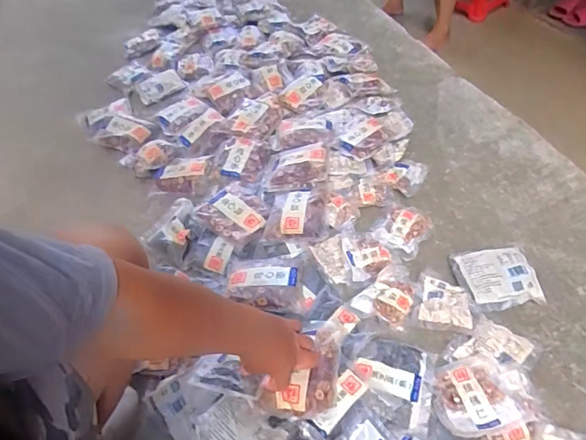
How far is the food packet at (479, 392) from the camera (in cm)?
67.0
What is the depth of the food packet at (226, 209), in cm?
97.6
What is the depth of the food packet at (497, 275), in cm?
79.7
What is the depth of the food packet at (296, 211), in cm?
93.9
